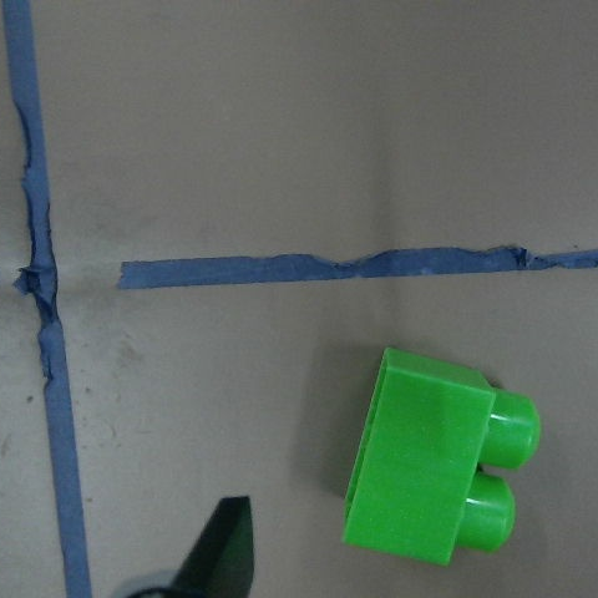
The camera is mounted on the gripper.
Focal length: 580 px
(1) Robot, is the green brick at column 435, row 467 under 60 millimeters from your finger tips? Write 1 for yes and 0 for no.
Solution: 1
